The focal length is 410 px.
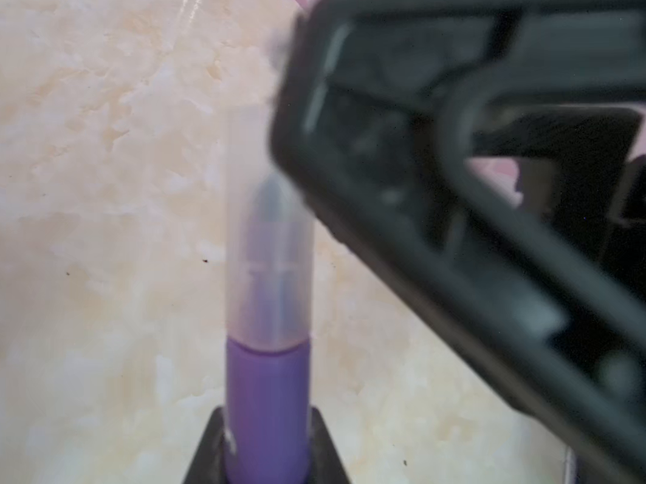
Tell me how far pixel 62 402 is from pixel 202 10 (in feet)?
1.259

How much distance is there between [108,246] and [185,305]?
59 mm

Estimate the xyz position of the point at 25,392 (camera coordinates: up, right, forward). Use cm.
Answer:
(-6.8, -14.4, 18.6)

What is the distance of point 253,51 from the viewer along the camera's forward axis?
1.425ft

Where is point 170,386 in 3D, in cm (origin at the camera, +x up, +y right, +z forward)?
(-7.6, -8.8, 23.0)

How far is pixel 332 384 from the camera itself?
300 mm

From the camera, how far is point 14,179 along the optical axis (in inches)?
8.73

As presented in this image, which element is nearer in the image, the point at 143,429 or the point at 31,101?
the point at 143,429

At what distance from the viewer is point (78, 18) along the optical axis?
30.6cm

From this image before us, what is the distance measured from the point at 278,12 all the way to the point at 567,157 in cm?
50.0

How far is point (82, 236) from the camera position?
0.765 ft

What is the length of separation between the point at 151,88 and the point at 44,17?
9.7 cm

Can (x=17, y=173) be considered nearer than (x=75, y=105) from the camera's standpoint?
Yes

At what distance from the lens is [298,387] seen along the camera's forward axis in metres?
0.069

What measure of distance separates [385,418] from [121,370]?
18.8 centimetres

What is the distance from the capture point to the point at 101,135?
27.1 cm

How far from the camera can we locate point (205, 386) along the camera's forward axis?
24.3cm

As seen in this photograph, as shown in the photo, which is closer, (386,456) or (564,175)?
(564,175)

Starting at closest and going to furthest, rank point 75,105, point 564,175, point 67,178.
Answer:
point 564,175
point 67,178
point 75,105

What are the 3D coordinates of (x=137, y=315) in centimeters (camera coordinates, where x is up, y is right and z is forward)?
(-4.0, -11.2, 23.5)

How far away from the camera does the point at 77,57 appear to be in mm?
288

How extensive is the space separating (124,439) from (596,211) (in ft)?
0.712

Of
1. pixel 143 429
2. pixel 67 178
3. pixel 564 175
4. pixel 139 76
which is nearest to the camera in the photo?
pixel 564 175
